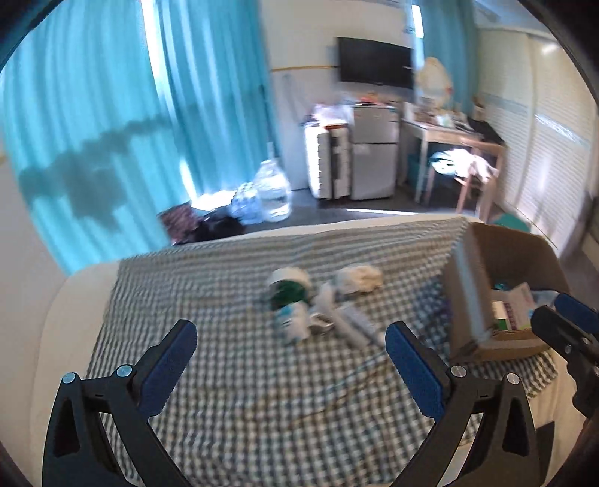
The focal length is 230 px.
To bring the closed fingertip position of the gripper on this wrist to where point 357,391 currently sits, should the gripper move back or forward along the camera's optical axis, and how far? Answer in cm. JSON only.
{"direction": "forward", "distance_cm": 17.6}

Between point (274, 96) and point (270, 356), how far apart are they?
75.15 inches

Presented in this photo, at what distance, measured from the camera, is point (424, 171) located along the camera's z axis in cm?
158.9

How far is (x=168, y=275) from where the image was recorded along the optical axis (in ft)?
1.707

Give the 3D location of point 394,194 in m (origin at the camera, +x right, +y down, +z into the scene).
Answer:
(0.939, -0.564, 1.875)

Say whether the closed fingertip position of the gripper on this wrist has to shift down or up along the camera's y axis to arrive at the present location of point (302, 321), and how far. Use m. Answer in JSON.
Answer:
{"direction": "down", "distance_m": 0.074}

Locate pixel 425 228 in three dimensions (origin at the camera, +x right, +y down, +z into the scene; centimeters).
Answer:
(35.7, -7.6, 53.2)

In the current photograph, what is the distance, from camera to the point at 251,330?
1.367 feet

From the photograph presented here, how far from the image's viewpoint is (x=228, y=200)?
197.7 cm

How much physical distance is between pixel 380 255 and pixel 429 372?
439 millimetres

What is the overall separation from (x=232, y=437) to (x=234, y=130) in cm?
208.5

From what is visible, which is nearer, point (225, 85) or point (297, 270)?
point (297, 270)

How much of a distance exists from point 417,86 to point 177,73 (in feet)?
6.808

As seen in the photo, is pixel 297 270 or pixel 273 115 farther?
pixel 273 115

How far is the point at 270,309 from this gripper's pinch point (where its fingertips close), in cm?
32.1

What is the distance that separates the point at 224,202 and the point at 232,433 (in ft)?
6.242

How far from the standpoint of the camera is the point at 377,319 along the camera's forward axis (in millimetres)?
398

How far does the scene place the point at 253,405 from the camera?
0.307m

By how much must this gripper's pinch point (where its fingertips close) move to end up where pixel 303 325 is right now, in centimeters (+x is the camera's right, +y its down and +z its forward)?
(2.3, 8.0, 24.4)

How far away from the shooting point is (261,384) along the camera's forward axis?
333mm

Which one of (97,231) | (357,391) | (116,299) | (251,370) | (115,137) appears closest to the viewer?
(357,391)

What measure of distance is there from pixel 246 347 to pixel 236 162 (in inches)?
76.42

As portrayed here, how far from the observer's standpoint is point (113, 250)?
0.910 m

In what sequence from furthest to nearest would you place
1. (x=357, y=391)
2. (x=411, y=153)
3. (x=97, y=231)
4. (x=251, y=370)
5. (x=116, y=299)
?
(x=411, y=153) → (x=97, y=231) → (x=116, y=299) → (x=251, y=370) → (x=357, y=391)

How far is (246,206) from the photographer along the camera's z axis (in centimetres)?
166.2

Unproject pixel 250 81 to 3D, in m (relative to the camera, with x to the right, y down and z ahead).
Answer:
(-0.333, -1.458, 1.486)

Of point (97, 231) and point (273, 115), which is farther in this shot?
point (273, 115)
